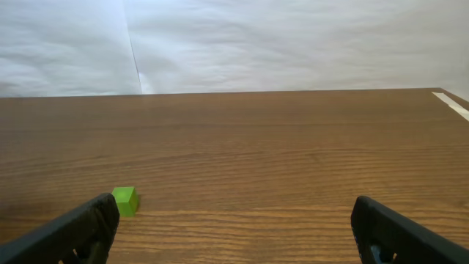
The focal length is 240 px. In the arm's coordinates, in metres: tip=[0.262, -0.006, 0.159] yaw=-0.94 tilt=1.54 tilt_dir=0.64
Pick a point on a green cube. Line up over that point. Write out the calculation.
Green cube: at (124, 193)
Spot straight below the gripper: below the image
Error right in the image ≈ -0.144 m
Error up in the image ≈ 0.150 m
Image right, in the arm's axes = (cos(yaw), sin(yaw)) = (cos(-0.94), sin(-0.94)) = (0.590, -0.808)
Image up, in the arm's axes = (-sin(yaw), cos(yaw)) = (0.808, 0.590)
Move = error right * image right + error up * image up = -0.144 * (0.590, -0.808) + 0.150 * (0.808, 0.590) = (0.036, 0.205) m
New position = tip + move = (0.262, -0.006) + (0.036, 0.205) = (0.298, 0.199) m
Length of the move = sqrt(0.036^2 + 0.205^2) = 0.208 m
Lined up before moving (within 0.02 m)? 0.208 >= 0.02, so no
